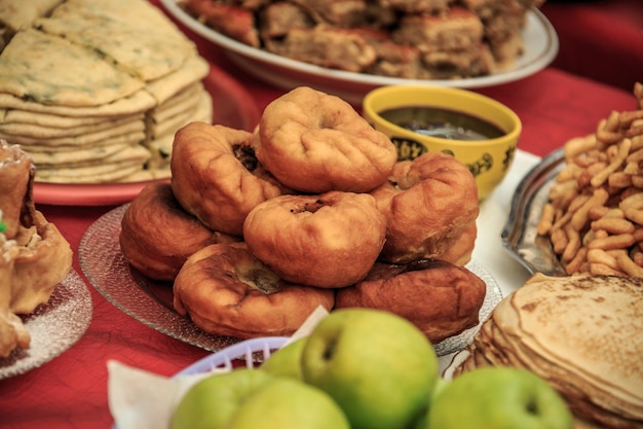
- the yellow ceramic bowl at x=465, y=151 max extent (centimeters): 12.3
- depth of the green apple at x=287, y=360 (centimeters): 53.8
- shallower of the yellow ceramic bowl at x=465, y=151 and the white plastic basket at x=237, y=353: white plastic basket
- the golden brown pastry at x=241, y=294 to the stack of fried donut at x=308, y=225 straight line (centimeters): 5.6
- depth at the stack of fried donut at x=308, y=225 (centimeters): 65.2
